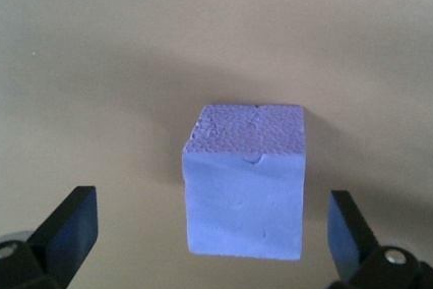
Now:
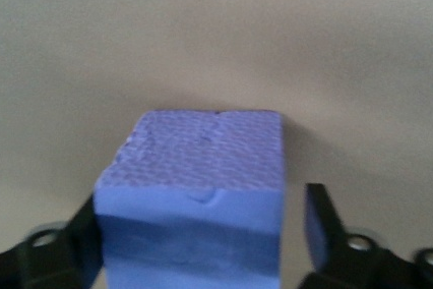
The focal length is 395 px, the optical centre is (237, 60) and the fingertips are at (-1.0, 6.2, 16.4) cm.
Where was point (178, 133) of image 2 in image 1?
[231, 120]
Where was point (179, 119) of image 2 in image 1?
[230, 111]
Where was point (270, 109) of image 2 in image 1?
[295, 103]
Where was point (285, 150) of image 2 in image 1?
[306, 132]
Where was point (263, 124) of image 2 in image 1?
[291, 114]
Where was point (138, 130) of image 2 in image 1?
[203, 118]
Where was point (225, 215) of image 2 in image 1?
[268, 171]
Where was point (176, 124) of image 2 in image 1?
[228, 114]
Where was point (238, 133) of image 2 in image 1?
[273, 120]
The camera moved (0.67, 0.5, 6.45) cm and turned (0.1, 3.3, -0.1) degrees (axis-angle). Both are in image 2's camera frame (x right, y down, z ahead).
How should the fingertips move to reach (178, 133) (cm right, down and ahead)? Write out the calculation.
Match in image 1: (231, 120)
Lens distortion: small
Corrected for the turn = (231, 120) rotated by (-0.1, -3.3, 0.1) degrees = (208, 121)
Disparity in x = 208 - 178 = 30 px
Pixels from centre = 208 - 237 = -29 px
Depth = (focal length * move right - pixels from centre * move ahead) / disparity = (395 * 0.67 - (-29) * 6.45) / 30 = (264.65 - (-187.05)) / 30 = 451.7 / 30 = 15.1 cm
Right of the camera = (x - centre x) * depth / focal length = (178 - 237) * 15.1 / 395 = -2.3 cm
Down from the camera = (y - centre y) * depth / focal length = (133 - 60) * 15.1 / 395 = 2.8 cm
Offset = (right, down, depth) - fingertips = (-2.3, 2.8, 15.1) - (-1.0, 6.2, 16.4) = (-1.3, -3.4, -1.3) cm
Between the fingers? no
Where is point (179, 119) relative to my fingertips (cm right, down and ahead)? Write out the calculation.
Match in image 1: (230, 111)
Lens distortion: small
Corrected for the turn = (230, 111) rotated by (-0.1, -3.3, 0.1) degrees = (207, 112)
Disparity in x = 207 - 179 = 28 px
Pixels from centre = 207 - 237 = -30 px
Depth = (focal length * move right - pixels from centre * move ahead) / disparity = (395 * 0.67 - (-30) * 6.45) / 28 = (264.65 - (-193.5)) / 28 = 458.15 / 28 = 16.4 cm
Right of the camera = (x - centre x) * depth / focal length = (179 - 237) * 16.4 / 395 = -2.4 cm
Down from the camera = (y - centre y) * depth / focal length = (119 - 60) * 16.4 / 395 = 2.4 cm
Offset = (right, down, depth) - fingertips = (-2.4, 2.4, 16.4) - (-1.0, 6.2, 16.4) = (-1.4, -3.8, 0.0) cm
Between the fingers? no
